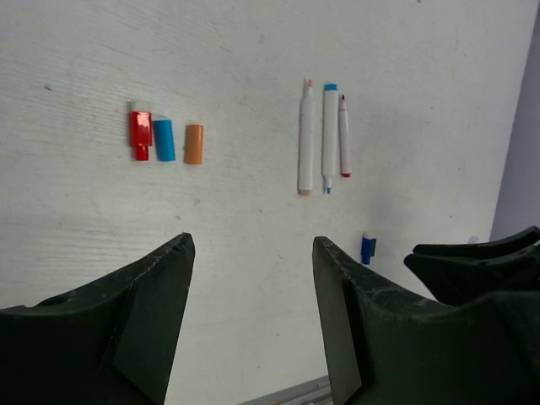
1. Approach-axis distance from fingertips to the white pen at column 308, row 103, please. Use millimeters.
196 mm.
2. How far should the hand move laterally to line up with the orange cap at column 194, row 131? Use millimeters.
49 mm left.
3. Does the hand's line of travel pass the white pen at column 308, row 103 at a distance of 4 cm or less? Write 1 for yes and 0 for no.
0
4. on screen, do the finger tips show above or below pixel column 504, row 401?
Above.
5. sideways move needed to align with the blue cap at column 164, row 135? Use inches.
2.7 in left.
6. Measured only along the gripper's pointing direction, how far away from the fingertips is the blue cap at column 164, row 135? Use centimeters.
11.0 cm.
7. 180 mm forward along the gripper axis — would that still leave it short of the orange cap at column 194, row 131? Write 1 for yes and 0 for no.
0
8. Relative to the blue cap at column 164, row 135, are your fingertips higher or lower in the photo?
Lower.
